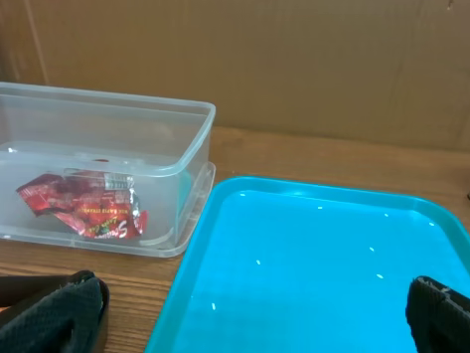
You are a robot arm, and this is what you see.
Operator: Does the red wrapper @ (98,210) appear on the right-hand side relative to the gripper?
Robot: no
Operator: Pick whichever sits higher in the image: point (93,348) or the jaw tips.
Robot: the jaw tips
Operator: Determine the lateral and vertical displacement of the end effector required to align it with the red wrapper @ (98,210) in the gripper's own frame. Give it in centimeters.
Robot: 14.7 left, 9.1 down
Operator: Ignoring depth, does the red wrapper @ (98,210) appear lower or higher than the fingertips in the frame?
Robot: higher
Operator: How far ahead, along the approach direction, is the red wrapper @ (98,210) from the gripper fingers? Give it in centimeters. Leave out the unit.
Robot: 18.7
